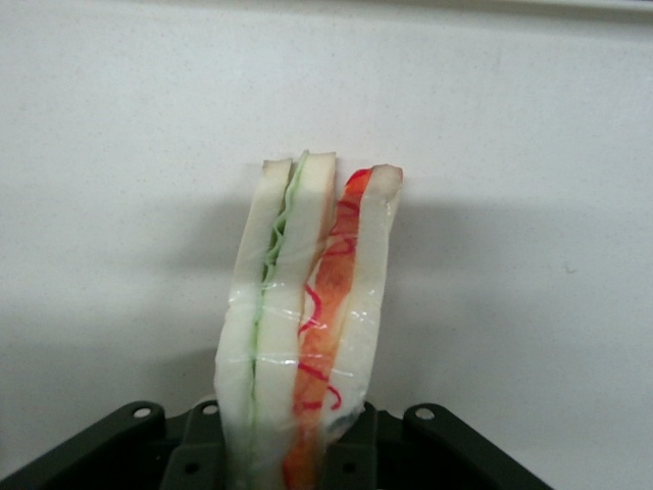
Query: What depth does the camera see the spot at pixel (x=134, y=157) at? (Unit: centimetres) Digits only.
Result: 15.7
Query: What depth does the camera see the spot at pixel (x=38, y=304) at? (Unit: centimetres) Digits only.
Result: 16.7
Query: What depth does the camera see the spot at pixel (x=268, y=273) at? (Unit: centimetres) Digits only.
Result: 11.7
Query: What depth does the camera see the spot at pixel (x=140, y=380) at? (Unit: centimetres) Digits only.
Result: 17.9
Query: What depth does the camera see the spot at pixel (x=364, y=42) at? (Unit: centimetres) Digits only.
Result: 15.4
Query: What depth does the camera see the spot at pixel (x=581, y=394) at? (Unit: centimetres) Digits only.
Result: 19.8
